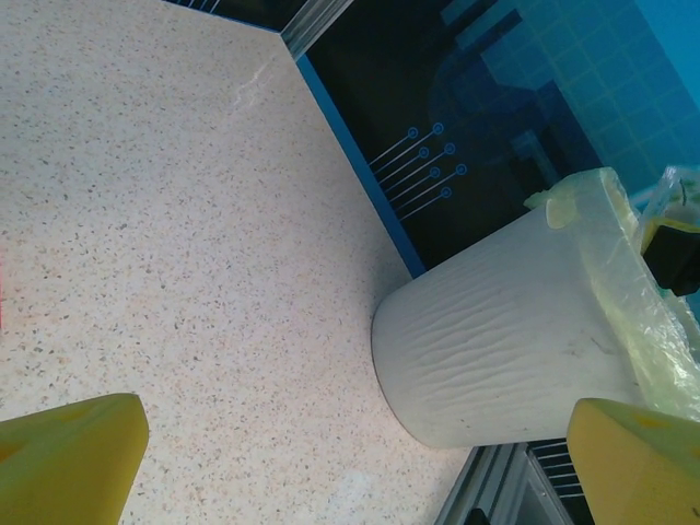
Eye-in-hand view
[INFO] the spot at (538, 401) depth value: 39.5 cm
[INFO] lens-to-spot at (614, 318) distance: 33.2 cm
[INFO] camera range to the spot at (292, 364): 42.9 cm
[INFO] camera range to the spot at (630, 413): 7.9 cm
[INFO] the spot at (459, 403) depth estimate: 44.5 cm
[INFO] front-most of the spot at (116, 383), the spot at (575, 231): The spot at (116, 383)
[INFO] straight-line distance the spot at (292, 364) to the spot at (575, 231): 29.3 cm
